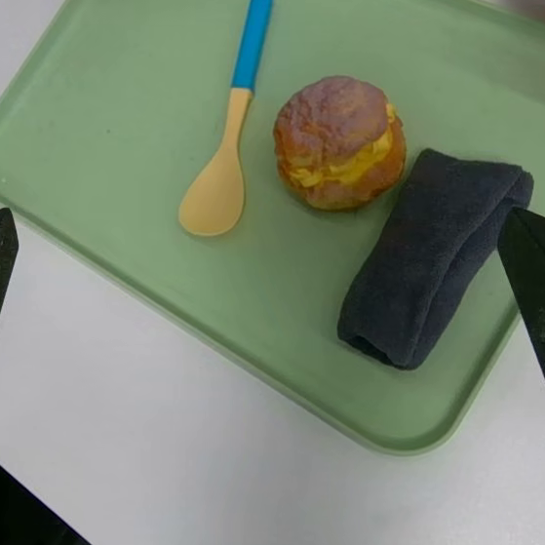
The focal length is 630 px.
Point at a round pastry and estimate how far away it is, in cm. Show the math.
Location: (336, 126)
Opposite edges: (325, 78), (351, 207)
Apparent size = sqrt((351 - 325)^2 + (207 - 78)^2) = 132 px
Actual size: about 7.5 cm
Distance from the camera = focal length * actual size / apparent size = 630 * 7.5 / 132 = 35.8 cm
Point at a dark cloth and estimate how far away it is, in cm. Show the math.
Location: (462, 194)
Opposite edges: (383, 229), (473, 276)
Apparent size = sqrt((473 - 383)^2 + (276 - 229)^2) = 102 px
Actual size: about 5.2 cm
Distance from the camera = focal length * actual size / apparent size = 630 * 5.2 / 102 = 32.1 cm
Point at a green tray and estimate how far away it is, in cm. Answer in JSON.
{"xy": [510, 92], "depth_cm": 38.4}
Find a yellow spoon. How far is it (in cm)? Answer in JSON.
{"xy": [211, 209], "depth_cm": 41.4}
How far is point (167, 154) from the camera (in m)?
0.437
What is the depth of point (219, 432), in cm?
38.0
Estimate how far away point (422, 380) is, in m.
0.355
